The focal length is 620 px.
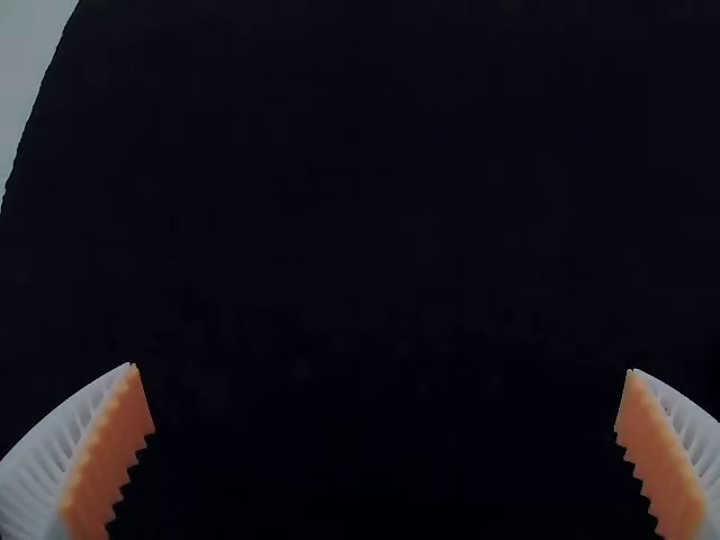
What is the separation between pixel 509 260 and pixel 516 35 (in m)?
0.16

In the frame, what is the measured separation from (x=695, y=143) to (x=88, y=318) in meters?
0.32

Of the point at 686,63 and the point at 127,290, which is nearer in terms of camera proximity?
the point at 127,290

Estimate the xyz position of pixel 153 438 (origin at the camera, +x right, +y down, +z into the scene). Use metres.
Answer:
(-0.087, 0.058, 0.209)

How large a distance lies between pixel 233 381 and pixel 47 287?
0.323ft

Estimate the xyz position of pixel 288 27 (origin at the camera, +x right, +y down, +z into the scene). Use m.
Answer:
(-0.056, -0.143, 0.320)

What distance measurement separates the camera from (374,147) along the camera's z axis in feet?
0.92

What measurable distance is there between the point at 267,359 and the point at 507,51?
0.22 meters

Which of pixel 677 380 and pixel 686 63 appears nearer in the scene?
pixel 677 380

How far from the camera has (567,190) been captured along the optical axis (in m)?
0.28

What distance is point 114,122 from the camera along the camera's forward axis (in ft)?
0.92

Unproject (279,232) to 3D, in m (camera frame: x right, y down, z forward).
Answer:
(-0.045, -0.020, 0.255)

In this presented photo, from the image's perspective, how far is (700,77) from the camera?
336 mm

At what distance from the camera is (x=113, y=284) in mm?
237

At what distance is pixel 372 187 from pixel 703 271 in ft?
0.53

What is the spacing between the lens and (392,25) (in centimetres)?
32.6

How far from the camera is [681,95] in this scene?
32.3 centimetres

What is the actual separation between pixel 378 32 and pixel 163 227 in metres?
0.16

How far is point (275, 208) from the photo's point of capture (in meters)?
0.26

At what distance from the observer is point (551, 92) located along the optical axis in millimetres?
309
